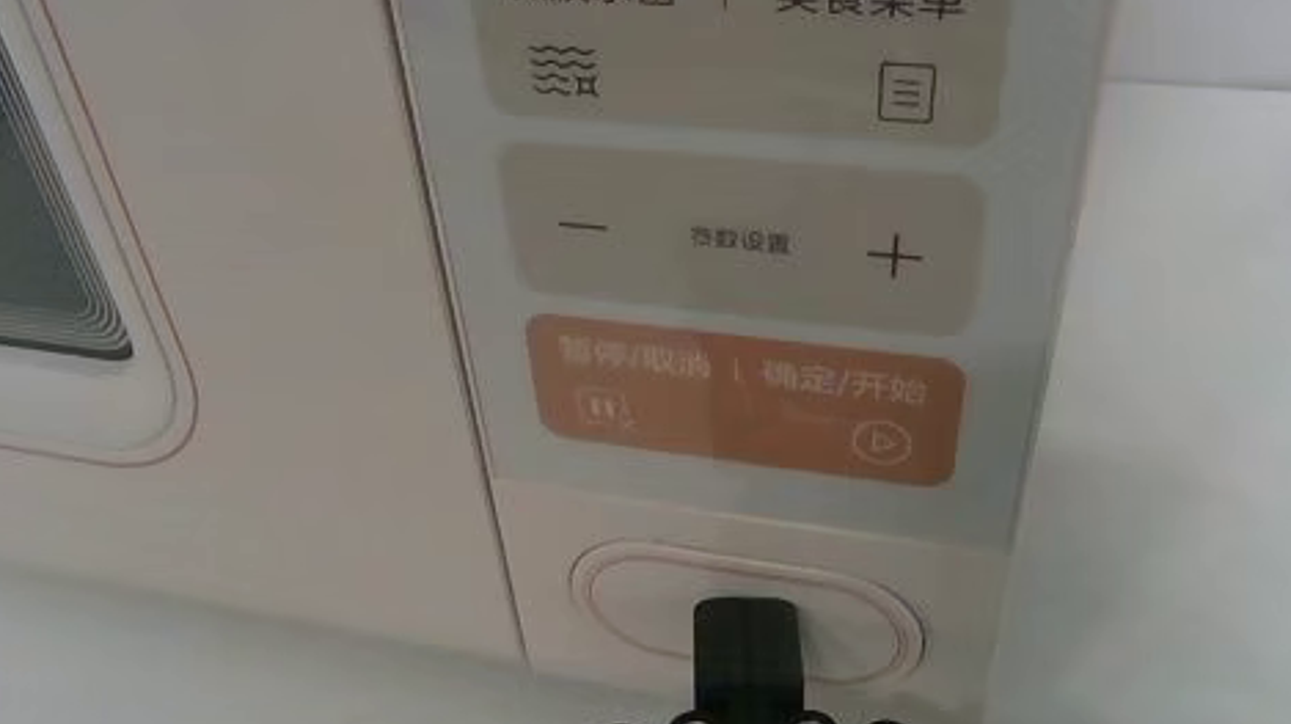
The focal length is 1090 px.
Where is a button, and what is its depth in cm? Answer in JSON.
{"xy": [835, 246], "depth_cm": 13.0}
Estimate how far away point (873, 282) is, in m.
0.132
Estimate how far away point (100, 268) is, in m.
0.167
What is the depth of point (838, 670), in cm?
17.9
